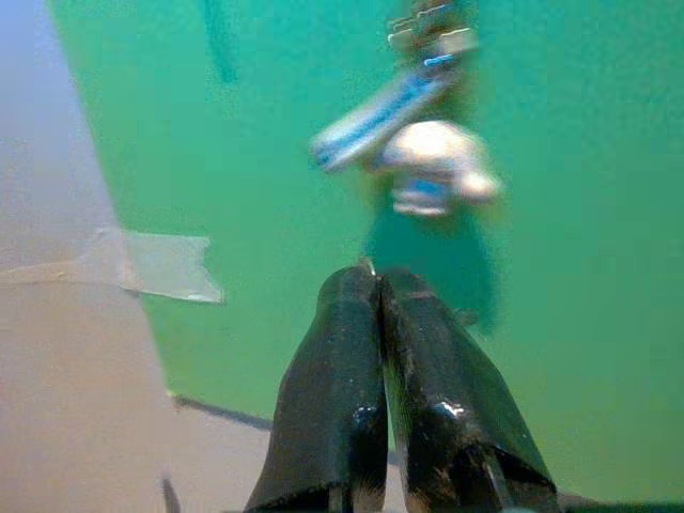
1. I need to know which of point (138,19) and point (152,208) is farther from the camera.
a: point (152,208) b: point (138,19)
a
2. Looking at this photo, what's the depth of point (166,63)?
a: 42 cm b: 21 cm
b
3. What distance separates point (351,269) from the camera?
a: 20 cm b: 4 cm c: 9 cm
c
